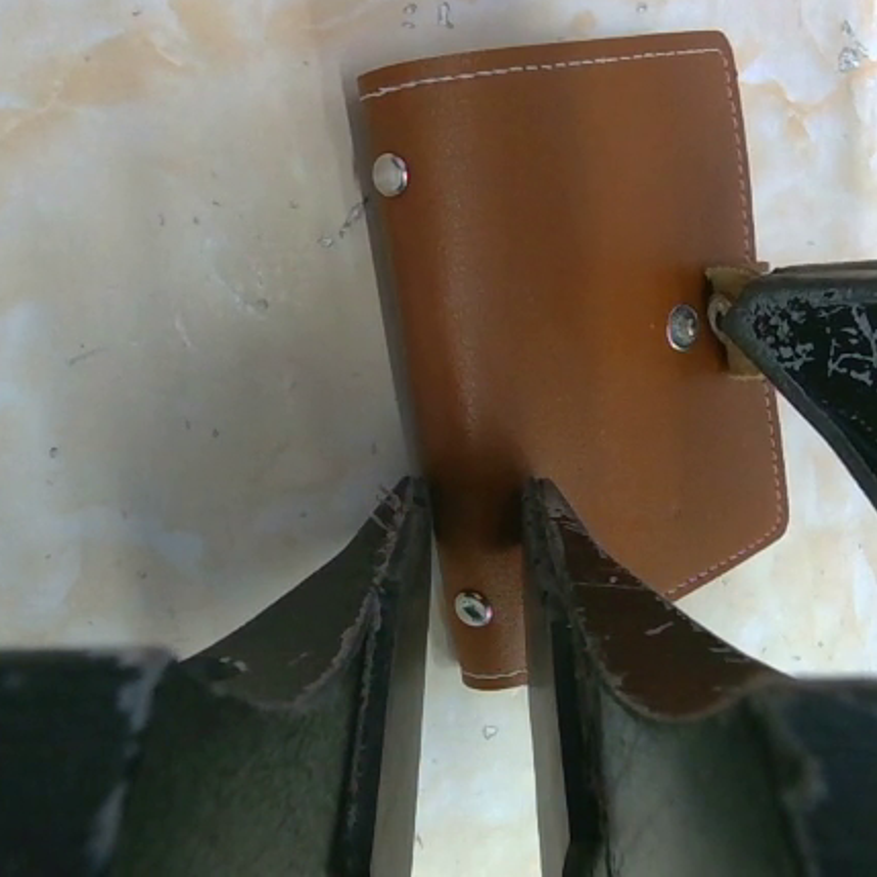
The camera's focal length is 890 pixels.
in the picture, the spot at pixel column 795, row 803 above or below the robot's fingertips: below
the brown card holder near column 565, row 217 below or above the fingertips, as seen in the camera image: above
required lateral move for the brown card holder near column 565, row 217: right
